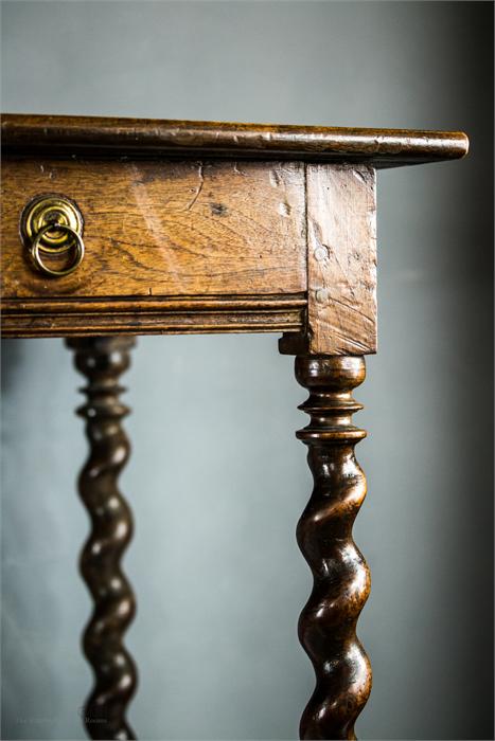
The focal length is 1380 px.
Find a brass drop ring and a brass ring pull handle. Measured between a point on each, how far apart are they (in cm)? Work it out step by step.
Brass drop ring: at (73, 246), depth ≈ 96.7 cm
Brass ring pull handle: at (53, 232), depth ≈ 96.1 cm
Difference across the image ≈ 1.6 cm
Depth difference = 96.7 - 96.1 = 0.6 cm
Distance = sqrt(difference across the image^2 + depth difference^2) = sqrt(1.6^2 + 0.6^2) = 1.7 cm
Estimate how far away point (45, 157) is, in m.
0.963
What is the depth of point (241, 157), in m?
0.989
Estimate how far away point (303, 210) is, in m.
1.009
